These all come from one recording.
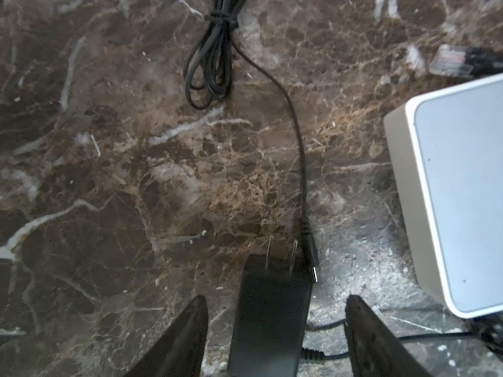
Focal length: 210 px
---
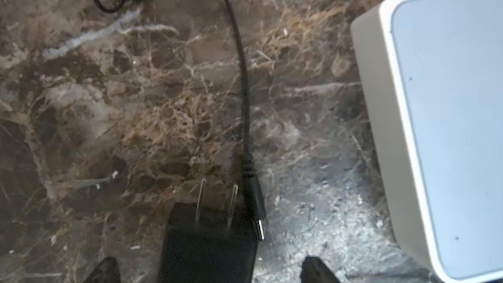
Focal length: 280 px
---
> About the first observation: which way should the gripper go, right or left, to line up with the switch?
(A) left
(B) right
(B) right
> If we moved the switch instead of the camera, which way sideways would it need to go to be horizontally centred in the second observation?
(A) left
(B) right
(A) left
